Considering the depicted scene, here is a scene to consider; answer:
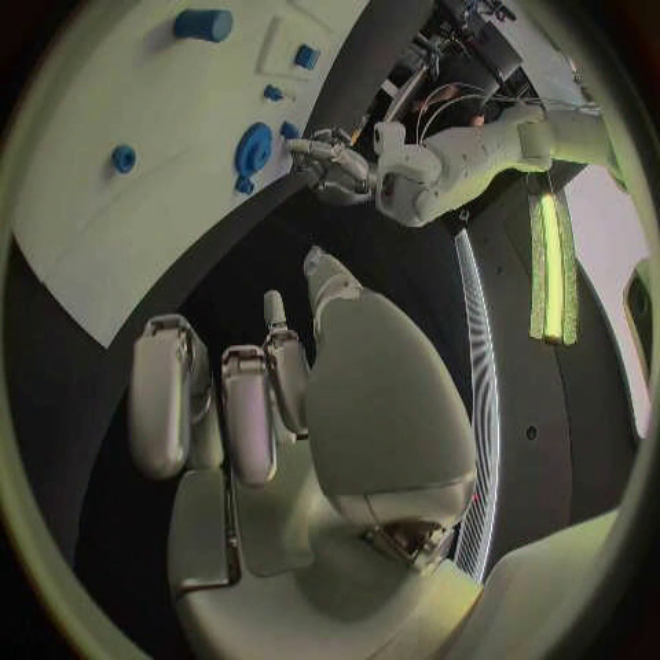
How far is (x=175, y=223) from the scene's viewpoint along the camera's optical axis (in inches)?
5.71

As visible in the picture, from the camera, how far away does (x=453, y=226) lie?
201.8cm

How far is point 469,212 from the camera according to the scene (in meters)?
1.84

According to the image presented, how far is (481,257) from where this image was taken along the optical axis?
5.009 feet

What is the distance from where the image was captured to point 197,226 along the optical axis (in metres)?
0.18

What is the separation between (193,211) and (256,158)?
9.0cm

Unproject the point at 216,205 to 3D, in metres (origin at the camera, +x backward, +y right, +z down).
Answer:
(-0.196, -0.140, -0.129)

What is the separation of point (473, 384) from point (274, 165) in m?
1.55

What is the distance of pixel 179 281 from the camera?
0.697ft

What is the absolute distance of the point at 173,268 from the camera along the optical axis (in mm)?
186

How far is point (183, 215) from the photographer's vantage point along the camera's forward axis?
151 mm

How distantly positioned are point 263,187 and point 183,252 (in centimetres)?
16.9

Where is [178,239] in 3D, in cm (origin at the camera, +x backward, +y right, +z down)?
(-16.3, -16.7, -8.2)

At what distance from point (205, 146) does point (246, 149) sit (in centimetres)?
5.6

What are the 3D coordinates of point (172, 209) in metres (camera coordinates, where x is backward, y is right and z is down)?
(-0.131, -0.149, -0.094)

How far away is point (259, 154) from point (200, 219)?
96mm

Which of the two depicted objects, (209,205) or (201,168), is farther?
(209,205)

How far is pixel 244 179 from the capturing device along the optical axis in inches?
7.97

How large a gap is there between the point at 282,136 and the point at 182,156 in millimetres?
178
